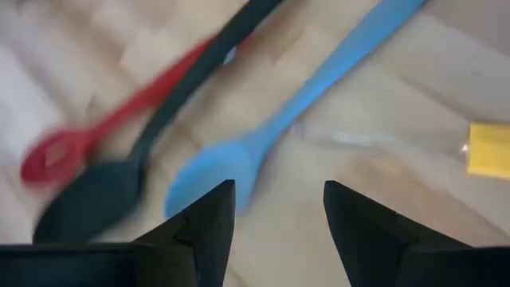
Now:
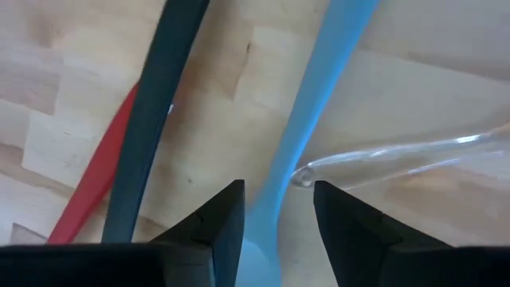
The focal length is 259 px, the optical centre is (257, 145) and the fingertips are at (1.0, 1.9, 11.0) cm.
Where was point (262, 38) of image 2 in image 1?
[308, 34]
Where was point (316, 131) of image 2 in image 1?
[317, 102]
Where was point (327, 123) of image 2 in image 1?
[327, 99]
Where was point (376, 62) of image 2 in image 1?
[379, 73]
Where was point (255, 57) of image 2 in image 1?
[299, 44]
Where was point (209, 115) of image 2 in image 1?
[255, 70]
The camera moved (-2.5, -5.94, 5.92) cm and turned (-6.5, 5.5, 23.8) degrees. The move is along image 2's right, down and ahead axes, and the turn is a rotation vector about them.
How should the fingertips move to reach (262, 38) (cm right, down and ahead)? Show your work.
Match in image 1: (308, 34)
Lens distortion: small
With the camera's turn undone = (308, 34) rotated by (6.5, -5.5, -23.8) degrees = (228, -8)
Parallax in y = -8 − 38 = -46 px
Pixels from centre = -8 − 145 = -153 px
Depth = (focal length × move down − pixels from centre × move ahead) ÷ parallax = (259 × (-5.94) − (-153) × 5.92) ÷ (-46) = (-1538.46 − (-905.76)) ÷ (-46) = -632.7 ÷ (-46) = 13.8 cm
Right of the camera = (x − centre x) × depth ÷ focal length = (262 − 257) × 13.8 ÷ 259 = 0.3 cm
Down from the camera = (y − centre y) × depth ÷ focal length = (38 − 145) × 13.8 ÷ 259 = -5.7 cm
Offset = (right, down, depth) − fingertips = (0.3, -5.7, 13.8) − (1.0, 1.9, 11.0) = (-0.7, -7.6, 2.8) cm
Between the fingers? no
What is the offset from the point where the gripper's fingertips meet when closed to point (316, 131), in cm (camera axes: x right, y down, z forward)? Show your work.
Match in image 1: (317, 102)
Lens distortion: small
With the camera's turn undone = (317, 102) rotated by (6.5, -5.5, -23.8) degrees = (265, 57)
Parallax in y = 57 − 131 = -74 px
Pixels from centre = 57 − 145 = -88 px
Depth = (focal length × move down − pixels from centre × move ahead) ÷ parallax = (259 × (-5.94) − (-88) × 5.92) ÷ (-74) = (-1538.46 − (-520.96)) ÷ (-74) = -1017.5 ÷ (-74) = 13.8 cm
Right of the camera = (x − centre x) × depth ÷ focal length = (316 − 257) × 13.8 ÷ 259 = 3.1 cm
Down from the camera = (y − centre y) × depth ÷ focal length = (131 − 145) × 13.8 ÷ 259 = -0.7 cm
Offset = (right, down, depth) − fingertips = (3.1, -0.7, 13.8) − (1.0, 1.9, 11.0) = (2.1, -2.6, 2.8) cm
Between the fingers? no
